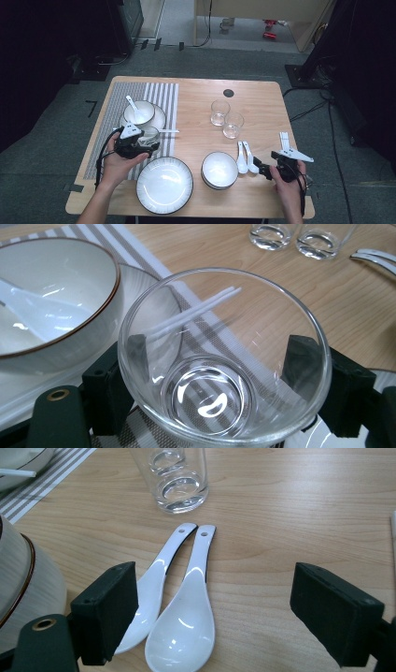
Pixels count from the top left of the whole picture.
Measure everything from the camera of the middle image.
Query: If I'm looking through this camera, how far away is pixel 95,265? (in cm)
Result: I'd estimate 17.5 cm.
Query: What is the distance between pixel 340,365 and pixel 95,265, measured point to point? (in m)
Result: Roughly 0.188 m.
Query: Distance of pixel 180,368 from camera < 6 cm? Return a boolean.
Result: False
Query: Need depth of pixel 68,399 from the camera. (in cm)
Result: Roughly 6.1 cm.
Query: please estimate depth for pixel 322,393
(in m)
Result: It's roughly 0.063 m from the lens.
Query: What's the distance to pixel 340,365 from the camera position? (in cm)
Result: I'd say 6.8 cm.
